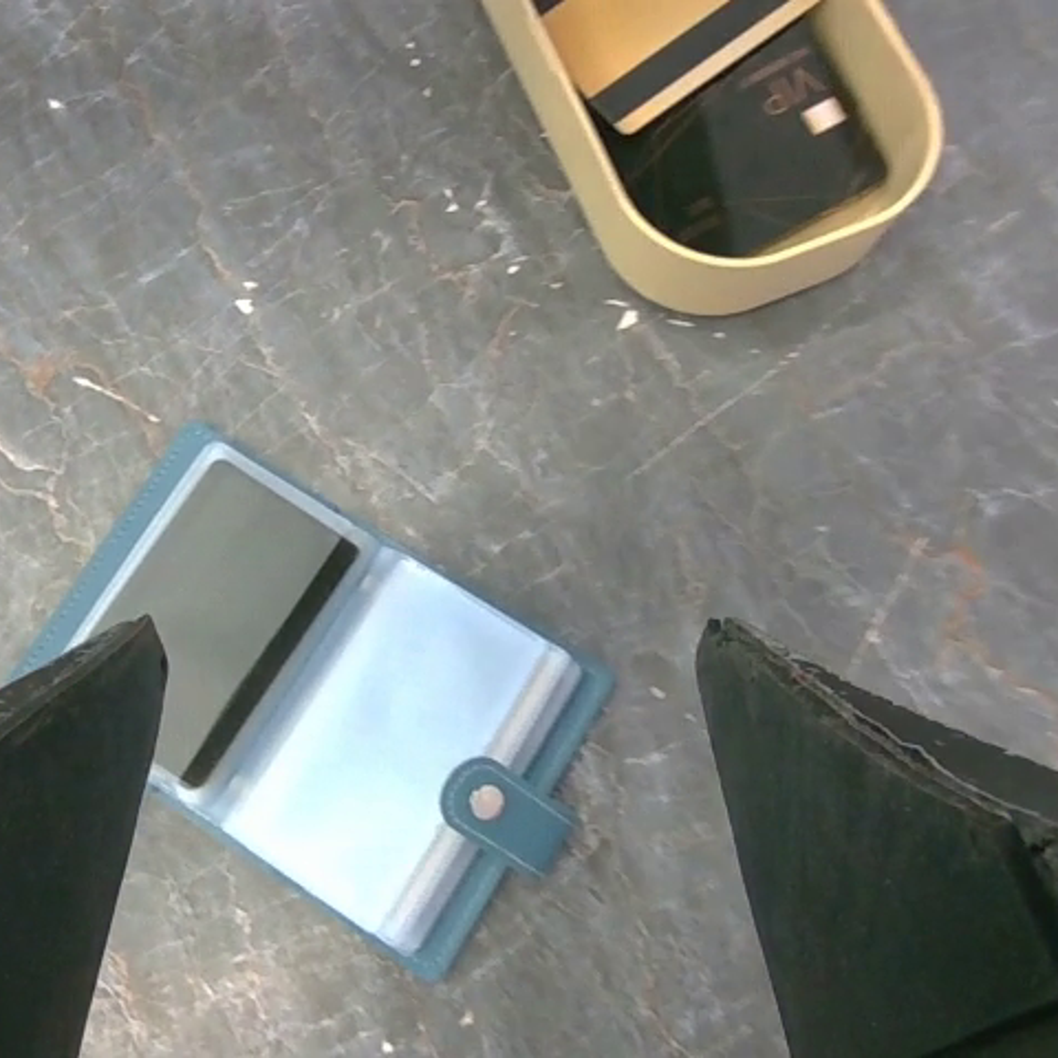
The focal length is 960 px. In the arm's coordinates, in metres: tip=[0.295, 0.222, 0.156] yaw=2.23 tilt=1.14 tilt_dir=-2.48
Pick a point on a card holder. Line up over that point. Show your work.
Card holder: at (382, 783)
Spot straight below the gripper: (436, 701)
Error right in the image: about -0.016 m
Error up in the image: about -0.023 m
Image right, in the arm's axes = (cos(yaw), sin(yaw)) = (cos(2.23), sin(2.23)) = (-0.612, 0.790)
Image up, in the arm's axes = (-sin(yaw), cos(yaw)) = (-0.790, -0.612)
Move = error right * image right + error up * image up = -0.016 * (-0.612, 0.790) + (-0.023) * (-0.790, -0.612) = (0.028, 0.001) m
New position = tip + move = (0.295, 0.222) + (0.028, 0.001) = (0.323, 0.223) m
Length of the move = sqrt(0.028^2 + 0.001^2) = 0.028 m
Lined up to begin with (within 0.02 m)? 0.028 >= 0.02, so no
